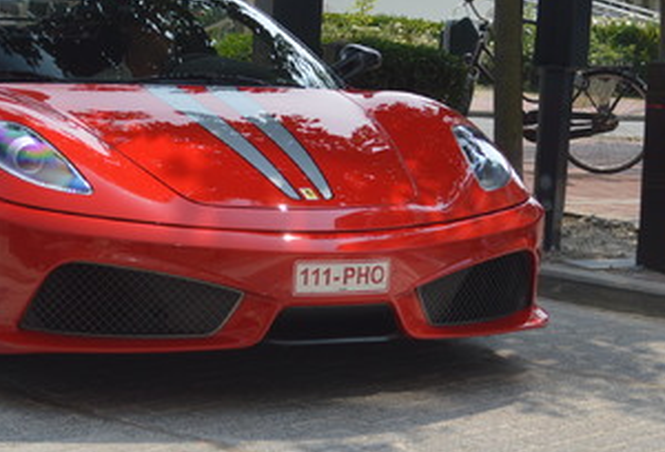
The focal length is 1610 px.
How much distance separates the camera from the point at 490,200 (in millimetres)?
5231

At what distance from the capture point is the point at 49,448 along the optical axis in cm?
413

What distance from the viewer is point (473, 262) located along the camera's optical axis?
16.4 feet

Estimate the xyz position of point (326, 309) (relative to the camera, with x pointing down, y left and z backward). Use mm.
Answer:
(238, 17, -4653)

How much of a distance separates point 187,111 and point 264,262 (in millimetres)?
842

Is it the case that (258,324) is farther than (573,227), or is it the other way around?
(573,227)

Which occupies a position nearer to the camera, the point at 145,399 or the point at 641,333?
the point at 145,399

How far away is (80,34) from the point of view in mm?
5813

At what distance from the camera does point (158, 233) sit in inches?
177

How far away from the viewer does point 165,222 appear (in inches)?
178

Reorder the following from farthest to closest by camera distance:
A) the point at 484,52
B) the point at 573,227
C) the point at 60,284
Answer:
the point at 484,52, the point at 573,227, the point at 60,284

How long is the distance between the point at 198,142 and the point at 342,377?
88 centimetres

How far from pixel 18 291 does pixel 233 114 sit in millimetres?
1080

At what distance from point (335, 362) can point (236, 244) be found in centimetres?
94

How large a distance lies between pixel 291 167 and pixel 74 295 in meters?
0.80

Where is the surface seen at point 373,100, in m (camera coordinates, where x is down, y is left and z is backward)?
(-0.45, -0.15, -5.75)

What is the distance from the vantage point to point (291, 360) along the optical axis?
5310 millimetres

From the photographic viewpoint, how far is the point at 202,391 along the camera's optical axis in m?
4.83

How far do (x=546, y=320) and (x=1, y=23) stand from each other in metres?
2.20

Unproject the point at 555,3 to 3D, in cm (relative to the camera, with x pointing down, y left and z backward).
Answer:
(-108, -108, -779)

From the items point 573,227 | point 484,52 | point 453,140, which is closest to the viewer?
point 453,140

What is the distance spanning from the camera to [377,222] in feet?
15.7

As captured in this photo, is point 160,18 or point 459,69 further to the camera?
point 459,69
